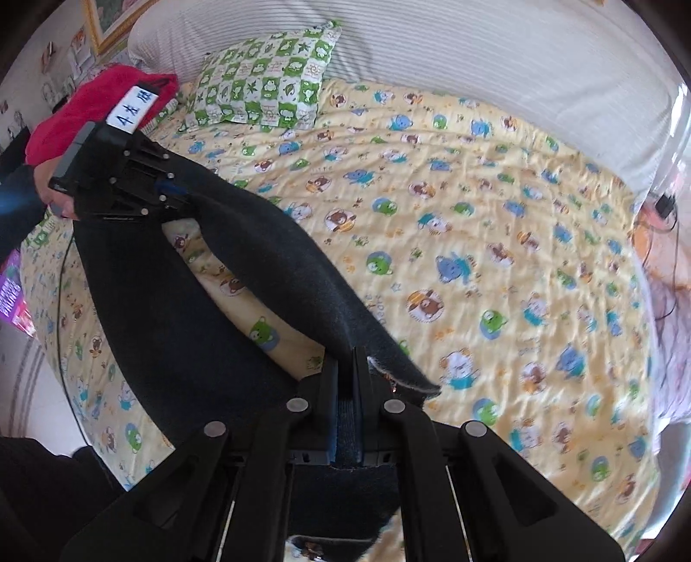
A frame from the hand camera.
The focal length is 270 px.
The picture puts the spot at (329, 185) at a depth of 29.8 cm.
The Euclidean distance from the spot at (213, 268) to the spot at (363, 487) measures 24.2 cm.
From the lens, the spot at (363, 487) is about 13.9 cm away.
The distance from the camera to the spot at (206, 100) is 38.6 cm.
